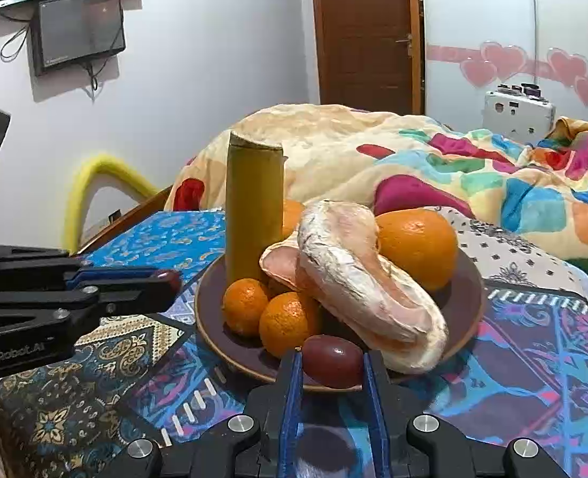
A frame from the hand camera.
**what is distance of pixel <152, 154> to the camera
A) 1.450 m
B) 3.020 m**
A)

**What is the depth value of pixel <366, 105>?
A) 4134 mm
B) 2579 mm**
B)

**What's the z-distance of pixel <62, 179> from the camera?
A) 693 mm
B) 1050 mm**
B)

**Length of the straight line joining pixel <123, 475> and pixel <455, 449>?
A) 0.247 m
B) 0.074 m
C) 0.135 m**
B)

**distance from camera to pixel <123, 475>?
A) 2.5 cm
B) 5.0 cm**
B)

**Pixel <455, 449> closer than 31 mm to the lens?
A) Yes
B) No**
B)

